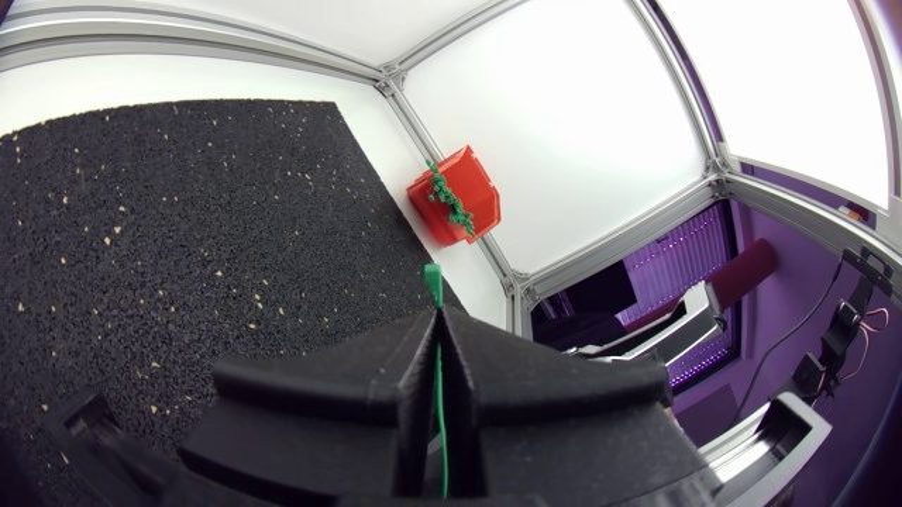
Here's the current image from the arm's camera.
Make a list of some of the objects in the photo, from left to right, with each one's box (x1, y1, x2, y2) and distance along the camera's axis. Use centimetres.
1. red plastic container: [407, 146, 500, 246], 72.8 cm
2. green artificial vine: [427, 161, 475, 237], 46.6 cm

